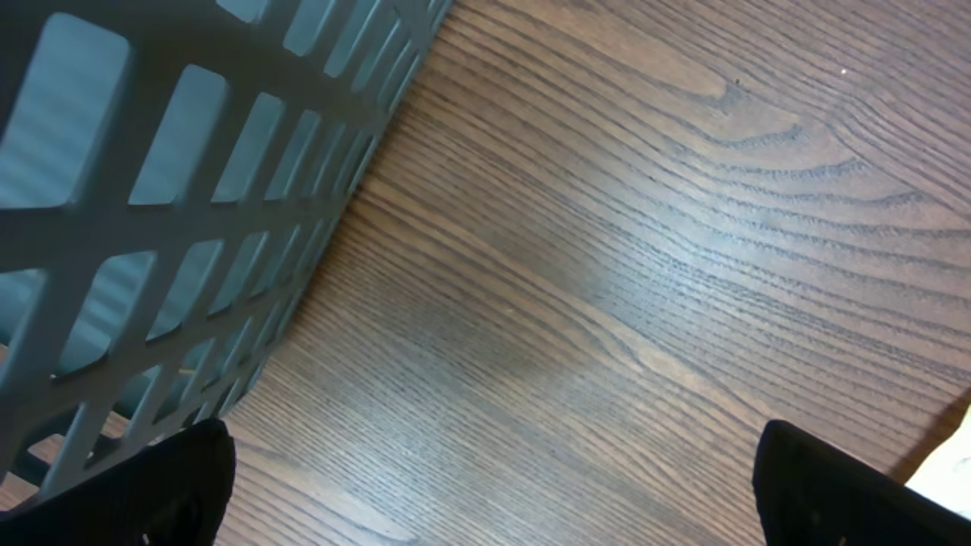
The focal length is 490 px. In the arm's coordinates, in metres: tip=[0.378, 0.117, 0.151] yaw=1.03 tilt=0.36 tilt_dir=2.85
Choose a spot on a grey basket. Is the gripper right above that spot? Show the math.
Grey basket: pixel (228, 187)
Going straight down, the gripper lands at: (515, 308)
Error right in the image ~ -0.068 m
Error up in the image ~ 0.051 m
Image right, in the arm's axes = (cos(yaw), sin(yaw)) = (cos(1.03), sin(1.03)) = (0.515, 0.857)
Image up, in the arm's axes = (-sin(yaw), cos(yaw)) = (-0.857, 0.515)
Move = error right * image right + error up * image up = -0.068 * (0.515, 0.857) + 0.051 * (-0.857, 0.515) = (-0.079, -0.032) m
New position = tip + move = (0.378, 0.117) + (-0.079, -0.032) = (0.299, 0.085) m
Length of the move = sqrt((-0.079)**2 + (-0.032)**2) = 0.085 m
Lined up (within 0.02 m)? 0.085 >= 0.02, so no
